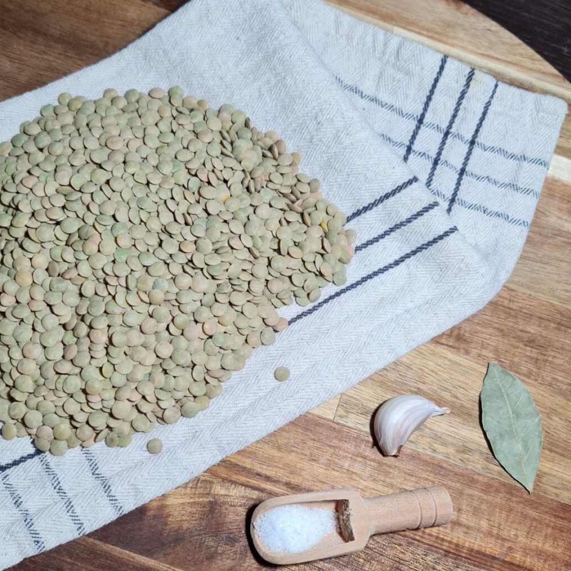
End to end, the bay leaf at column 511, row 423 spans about 5.9 cm.
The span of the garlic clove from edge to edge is 1.7 cm.
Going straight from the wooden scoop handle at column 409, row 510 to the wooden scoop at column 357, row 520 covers 2.5 cm.
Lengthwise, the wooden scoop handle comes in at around 3.5 cm.
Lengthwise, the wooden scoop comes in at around 8.3 cm.
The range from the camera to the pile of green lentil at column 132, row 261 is 41.2 cm.
